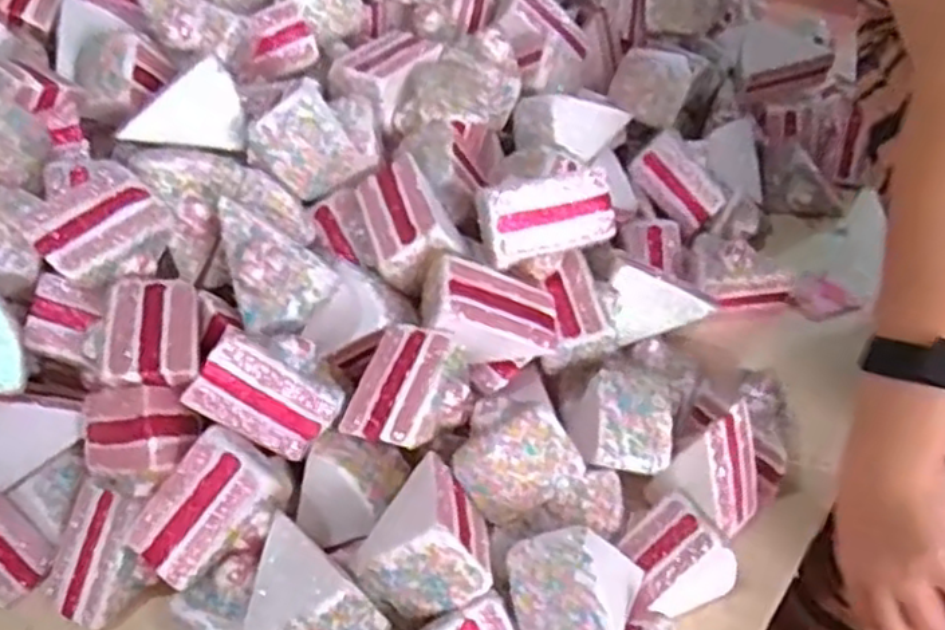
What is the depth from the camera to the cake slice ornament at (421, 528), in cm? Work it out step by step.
Edges: (412, 470), (490, 590)
Physical size across the view ≈ 8.5 cm
Size in the image = sqrt((490 - 412)^2 + (590 - 470)^2) = 143 px
Focal length ≈ 910 px
Distance from the camera = focal length * physical size / size in the image = 910 * 8.5 / 143 = 54.1 cm
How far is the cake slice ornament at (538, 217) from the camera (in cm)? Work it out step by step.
Edges: (478, 221), (609, 186)
Physical size across the view ≈ 9.2 cm
Size in the image = sqrt((609 - 478)^2 + (221 - 186)^2) = 136 px
Distance from the camera = focal length * physical size / size in the image = 910 * 9.2 / 136 = 61.6 cm
